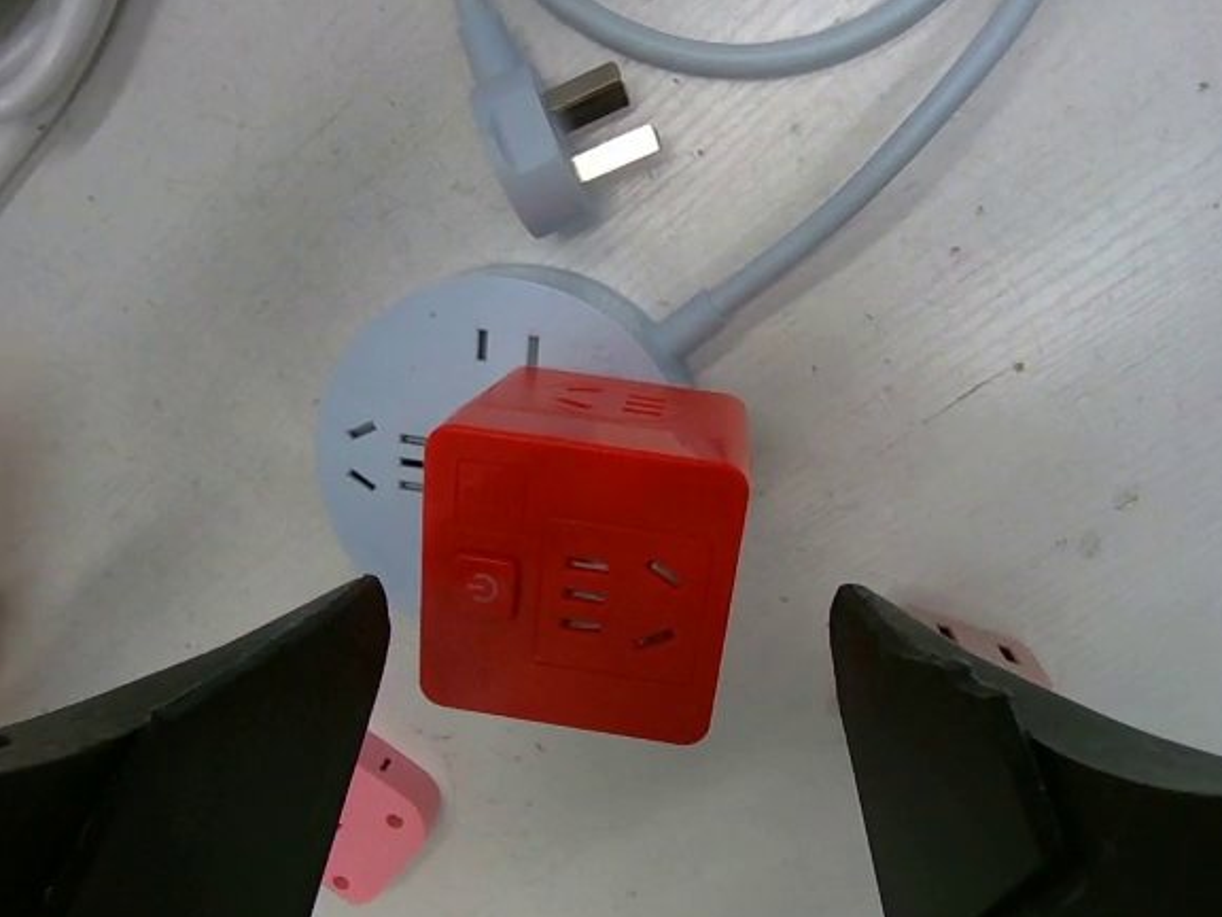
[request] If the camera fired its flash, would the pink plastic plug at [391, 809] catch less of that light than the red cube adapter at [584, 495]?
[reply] yes
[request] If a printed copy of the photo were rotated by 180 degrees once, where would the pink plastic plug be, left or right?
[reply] right
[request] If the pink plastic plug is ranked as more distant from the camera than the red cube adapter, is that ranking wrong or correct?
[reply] correct
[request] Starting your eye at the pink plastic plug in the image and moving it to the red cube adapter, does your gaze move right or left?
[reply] right
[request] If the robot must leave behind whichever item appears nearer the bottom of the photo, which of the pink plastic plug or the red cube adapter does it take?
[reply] the red cube adapter
